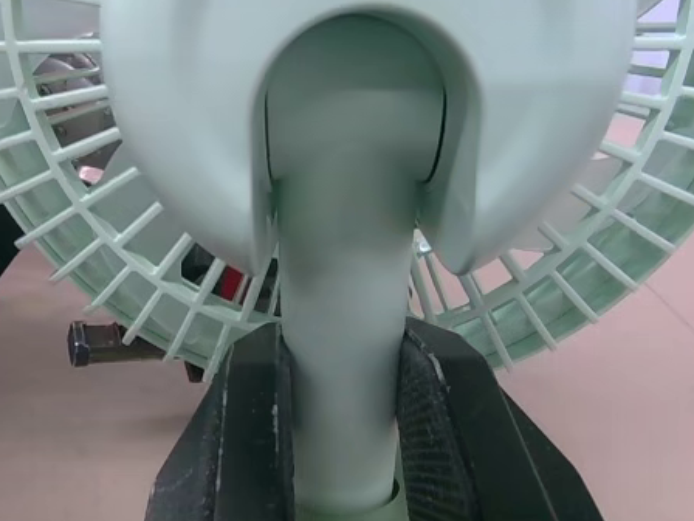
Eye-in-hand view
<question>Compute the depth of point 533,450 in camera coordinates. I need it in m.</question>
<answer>0.067 m</answer>
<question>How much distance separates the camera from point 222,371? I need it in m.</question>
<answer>0.074 m</answer>
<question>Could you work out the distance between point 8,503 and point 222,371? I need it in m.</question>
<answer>0.195 m</answer>
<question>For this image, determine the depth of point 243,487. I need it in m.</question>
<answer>0.060 m</answer>
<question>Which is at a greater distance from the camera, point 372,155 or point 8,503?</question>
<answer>point 8,503</answer>
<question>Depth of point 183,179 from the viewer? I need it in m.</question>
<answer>0.061 m</answer>
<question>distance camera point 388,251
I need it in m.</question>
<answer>0.076 m</answer>
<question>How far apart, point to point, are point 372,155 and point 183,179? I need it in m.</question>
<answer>0.021 m</answer>
